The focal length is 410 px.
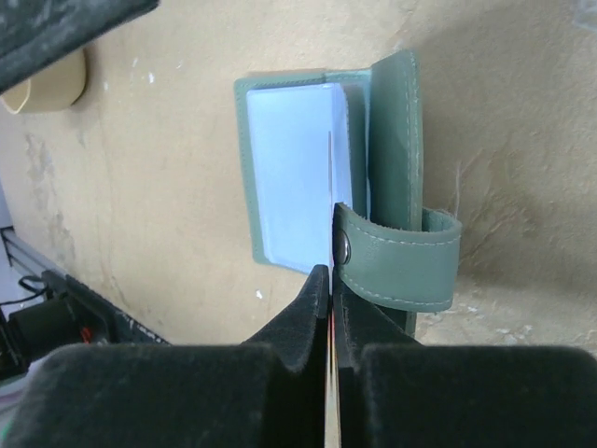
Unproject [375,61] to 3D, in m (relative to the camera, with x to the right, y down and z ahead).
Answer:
(0.032, -0.067, 0.166)

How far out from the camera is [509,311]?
0.152 meters

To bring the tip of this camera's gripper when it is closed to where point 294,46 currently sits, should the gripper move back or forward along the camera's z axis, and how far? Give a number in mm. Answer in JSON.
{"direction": "forward", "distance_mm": 45}

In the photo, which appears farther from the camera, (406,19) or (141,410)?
(406,19)

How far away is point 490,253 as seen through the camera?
0.152 m

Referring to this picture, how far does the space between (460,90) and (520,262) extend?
6.8 cm

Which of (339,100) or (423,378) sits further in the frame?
(339,100)

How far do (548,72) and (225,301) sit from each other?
0.242m

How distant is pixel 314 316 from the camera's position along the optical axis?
9.4cm

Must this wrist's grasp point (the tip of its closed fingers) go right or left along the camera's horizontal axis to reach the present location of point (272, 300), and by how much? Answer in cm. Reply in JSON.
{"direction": "left", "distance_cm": 2.8}

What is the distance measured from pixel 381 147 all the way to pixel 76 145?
0.367 meters

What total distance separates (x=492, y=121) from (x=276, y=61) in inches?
4.38

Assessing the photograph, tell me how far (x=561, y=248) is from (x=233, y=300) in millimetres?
211

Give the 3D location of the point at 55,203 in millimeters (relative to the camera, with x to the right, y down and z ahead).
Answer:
(-283, -24, 499)

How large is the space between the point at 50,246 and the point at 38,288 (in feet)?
0.200

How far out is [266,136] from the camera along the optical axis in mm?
182

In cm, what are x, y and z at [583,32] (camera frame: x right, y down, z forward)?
(8.6, -5.8, 11.5)

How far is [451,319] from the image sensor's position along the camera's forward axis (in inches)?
6.77

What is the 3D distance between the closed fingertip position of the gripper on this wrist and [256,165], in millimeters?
70

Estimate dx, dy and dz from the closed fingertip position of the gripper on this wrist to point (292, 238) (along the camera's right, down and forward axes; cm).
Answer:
(-1.4, -1.1, 4.1)

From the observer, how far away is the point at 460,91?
0.145 meters

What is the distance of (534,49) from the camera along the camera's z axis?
12.5cm

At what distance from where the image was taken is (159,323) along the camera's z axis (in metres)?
0.386

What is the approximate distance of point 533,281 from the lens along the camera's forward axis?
14.3 cm

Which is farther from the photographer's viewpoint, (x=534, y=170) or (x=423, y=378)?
(x=534, y=170)

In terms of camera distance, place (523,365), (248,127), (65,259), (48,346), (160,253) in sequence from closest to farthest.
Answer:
1. (523,365)
2. (248,127)
3. (160,253)
4. (48,346)
5. (65,259)

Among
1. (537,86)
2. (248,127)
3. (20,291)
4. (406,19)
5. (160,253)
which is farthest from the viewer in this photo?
(20,291)
